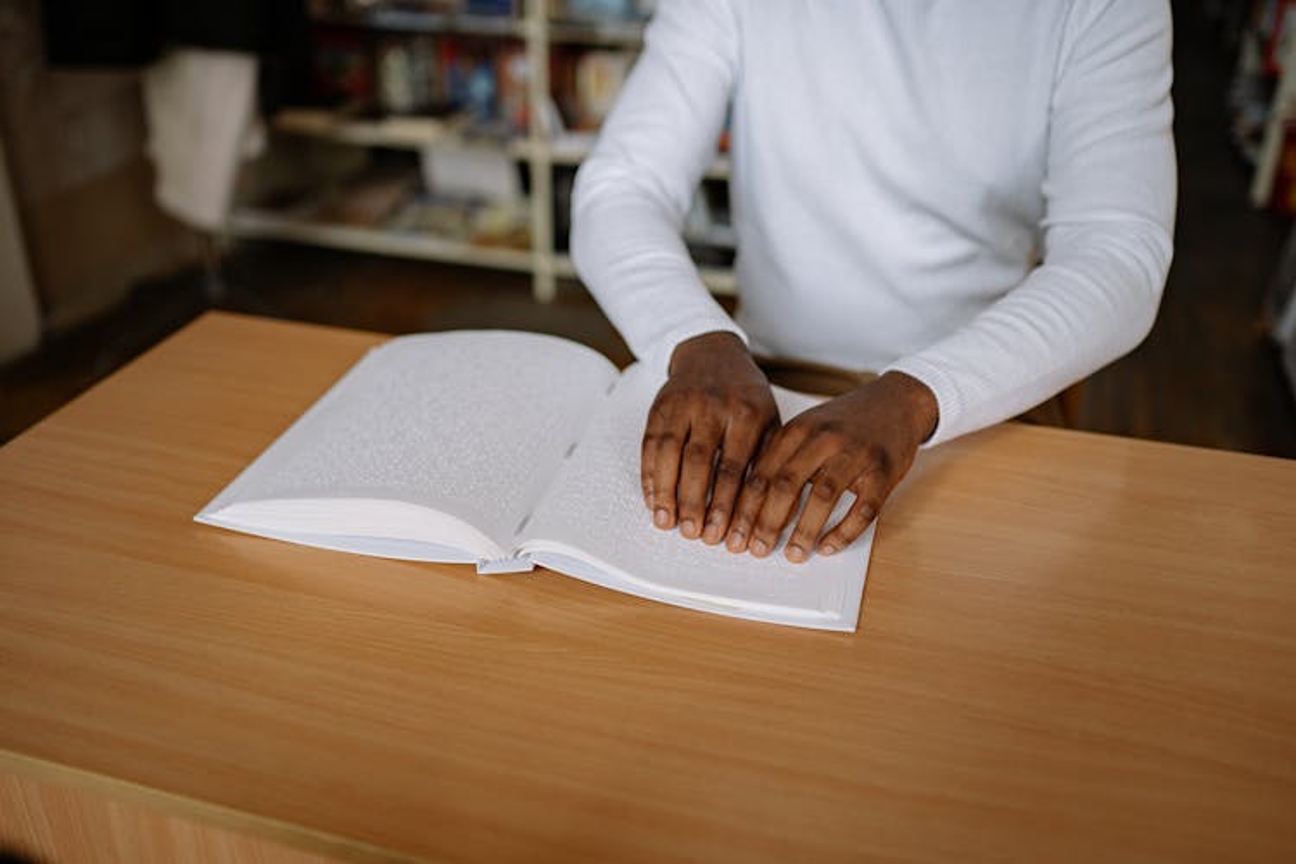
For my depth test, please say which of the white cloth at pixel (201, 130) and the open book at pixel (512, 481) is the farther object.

white cloth

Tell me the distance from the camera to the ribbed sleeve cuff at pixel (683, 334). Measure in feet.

4.8

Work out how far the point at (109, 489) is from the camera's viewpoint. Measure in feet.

4.4

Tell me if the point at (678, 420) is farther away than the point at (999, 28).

no

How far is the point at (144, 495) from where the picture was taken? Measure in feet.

4.3

